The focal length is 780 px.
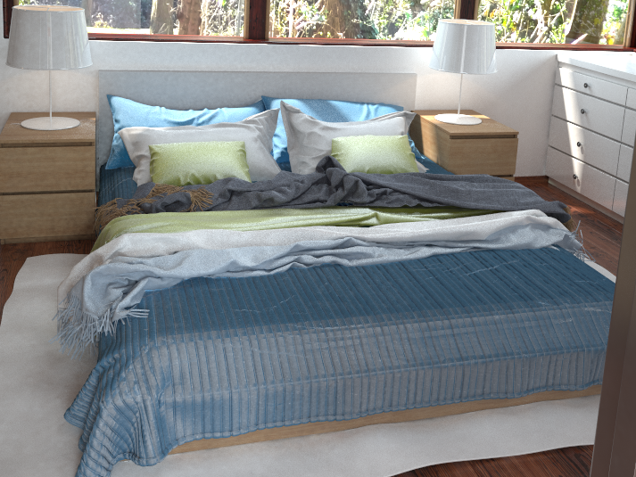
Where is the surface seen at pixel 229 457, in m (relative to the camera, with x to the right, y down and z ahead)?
(-0.25, 0.62, 2.40)

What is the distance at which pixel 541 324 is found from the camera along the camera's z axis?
2701 millimetres

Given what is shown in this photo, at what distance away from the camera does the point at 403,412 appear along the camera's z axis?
101 inches

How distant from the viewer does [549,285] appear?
2905 millimetres

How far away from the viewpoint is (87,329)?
2.66 meters

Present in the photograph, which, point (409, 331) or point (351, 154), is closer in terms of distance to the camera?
point (409, 331)

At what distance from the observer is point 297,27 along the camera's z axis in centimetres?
457

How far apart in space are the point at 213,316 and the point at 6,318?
1.01 metres

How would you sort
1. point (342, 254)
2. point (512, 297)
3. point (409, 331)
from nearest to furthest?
point (409, 331)
point (512, 297)
point (342, 254)

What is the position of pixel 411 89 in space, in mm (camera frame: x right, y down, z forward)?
(578, -913, 4718)

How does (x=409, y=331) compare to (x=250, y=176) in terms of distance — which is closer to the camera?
(x=409, y=331)

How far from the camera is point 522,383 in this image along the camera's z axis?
104 inches

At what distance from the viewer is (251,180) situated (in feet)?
12.5

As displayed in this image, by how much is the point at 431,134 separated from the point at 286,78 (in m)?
0.91

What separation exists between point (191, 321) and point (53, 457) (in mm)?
523

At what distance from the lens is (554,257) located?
3.17m

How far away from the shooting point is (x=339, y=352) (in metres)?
2.50

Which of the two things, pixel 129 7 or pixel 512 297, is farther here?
pixel 129 7

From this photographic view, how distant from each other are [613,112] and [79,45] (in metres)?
2.98

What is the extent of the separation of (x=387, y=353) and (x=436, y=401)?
22cm

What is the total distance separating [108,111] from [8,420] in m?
2.18

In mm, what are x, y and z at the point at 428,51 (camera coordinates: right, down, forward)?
(685, -1152, 4695)

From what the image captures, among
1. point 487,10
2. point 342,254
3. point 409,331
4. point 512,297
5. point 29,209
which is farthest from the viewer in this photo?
point 487,10
